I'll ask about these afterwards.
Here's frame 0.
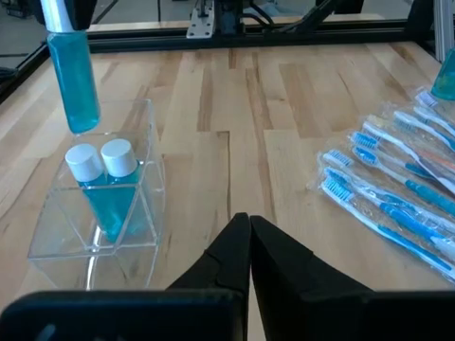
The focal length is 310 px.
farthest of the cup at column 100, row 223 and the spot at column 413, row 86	spot at column 413, row 86
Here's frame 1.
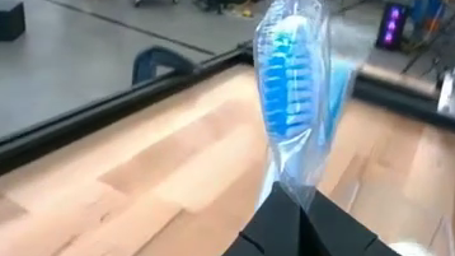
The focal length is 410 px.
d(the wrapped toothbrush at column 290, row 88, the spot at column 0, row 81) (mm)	2619
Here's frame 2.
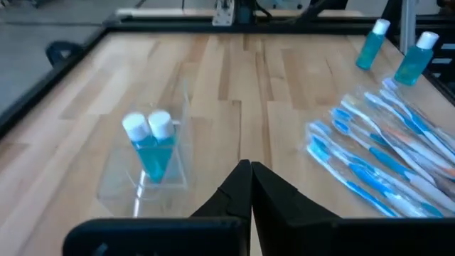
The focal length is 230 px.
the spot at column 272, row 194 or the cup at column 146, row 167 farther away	cup at column 146, row 167
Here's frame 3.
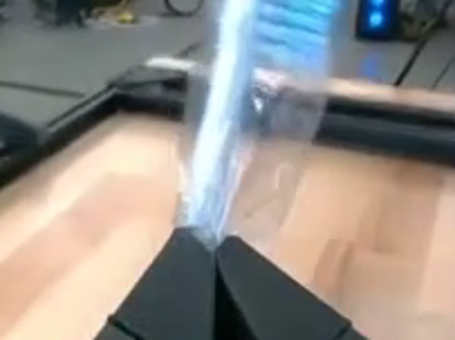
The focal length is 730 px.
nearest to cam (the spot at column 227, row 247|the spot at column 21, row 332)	spot at column 227, row 247
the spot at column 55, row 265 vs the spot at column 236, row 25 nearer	spot at column 236, row 25
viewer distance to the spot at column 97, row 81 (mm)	3442
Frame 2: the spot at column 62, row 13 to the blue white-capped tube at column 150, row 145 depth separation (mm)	2860
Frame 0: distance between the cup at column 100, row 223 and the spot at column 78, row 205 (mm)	68
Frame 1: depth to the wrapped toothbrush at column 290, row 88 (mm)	111
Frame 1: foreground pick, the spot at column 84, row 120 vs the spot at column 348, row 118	spot at column 84, row 120
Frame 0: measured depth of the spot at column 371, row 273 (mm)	249
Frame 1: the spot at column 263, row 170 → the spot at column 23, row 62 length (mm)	2649
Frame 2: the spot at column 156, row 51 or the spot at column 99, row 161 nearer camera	spot at column 99, row 161
